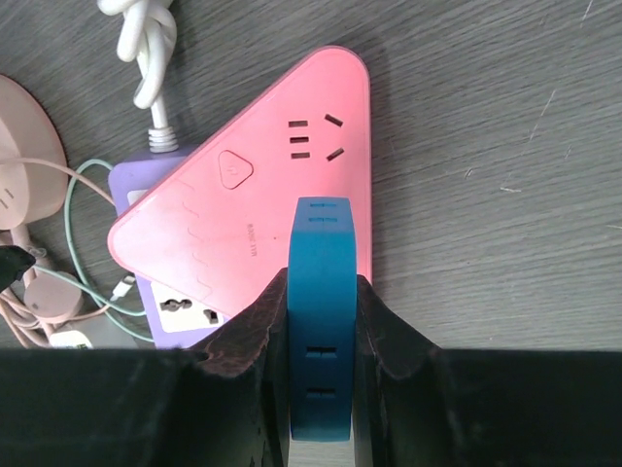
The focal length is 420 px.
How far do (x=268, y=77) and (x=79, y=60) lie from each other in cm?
12.6

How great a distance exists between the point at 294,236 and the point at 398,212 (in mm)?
109

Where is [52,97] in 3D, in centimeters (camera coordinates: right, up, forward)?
(-16.2, 8.5, 27.1)

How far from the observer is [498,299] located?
19.9 centimetres

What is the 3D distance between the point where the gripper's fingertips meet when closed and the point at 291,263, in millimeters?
50

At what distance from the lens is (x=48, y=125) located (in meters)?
0.275

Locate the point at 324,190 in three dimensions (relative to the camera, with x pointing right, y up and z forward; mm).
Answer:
(6, 18, 176)

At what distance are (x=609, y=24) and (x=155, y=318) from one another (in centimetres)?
25.0

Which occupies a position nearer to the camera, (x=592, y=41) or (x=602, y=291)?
(x=592, y=41)

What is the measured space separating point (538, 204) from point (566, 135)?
30 millimetres

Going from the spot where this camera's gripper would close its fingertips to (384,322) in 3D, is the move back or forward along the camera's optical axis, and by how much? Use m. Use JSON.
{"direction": "back", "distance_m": 0.053}

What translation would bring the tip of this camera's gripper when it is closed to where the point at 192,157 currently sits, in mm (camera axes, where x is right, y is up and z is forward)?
(-52, 48, 24)

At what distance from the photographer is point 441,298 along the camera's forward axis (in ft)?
0.694

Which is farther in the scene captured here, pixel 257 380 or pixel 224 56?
pixel 224 56

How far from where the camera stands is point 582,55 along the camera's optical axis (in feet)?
0.493

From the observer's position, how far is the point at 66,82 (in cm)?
26.1

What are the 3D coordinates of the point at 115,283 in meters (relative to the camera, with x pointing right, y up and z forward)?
(-0.145, -0.037, 0.317)

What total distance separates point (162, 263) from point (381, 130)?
0.115 m

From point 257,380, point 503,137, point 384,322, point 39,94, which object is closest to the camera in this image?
point 257,380

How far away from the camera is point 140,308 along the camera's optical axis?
12.44 inches

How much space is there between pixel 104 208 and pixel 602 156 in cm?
28.7

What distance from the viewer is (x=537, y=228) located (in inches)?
7.06

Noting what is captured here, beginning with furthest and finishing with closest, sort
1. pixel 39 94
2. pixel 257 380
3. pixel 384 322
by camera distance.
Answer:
1. pixel 39 94
2. pixel 384 322
3. pixel 257 380

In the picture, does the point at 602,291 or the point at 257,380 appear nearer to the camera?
the point at 257,380

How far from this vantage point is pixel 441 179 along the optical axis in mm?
189

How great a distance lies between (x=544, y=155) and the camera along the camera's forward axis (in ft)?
0.551

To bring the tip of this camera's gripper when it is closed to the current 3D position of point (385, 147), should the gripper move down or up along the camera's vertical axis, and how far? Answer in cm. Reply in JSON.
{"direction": "up", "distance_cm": 5.7}
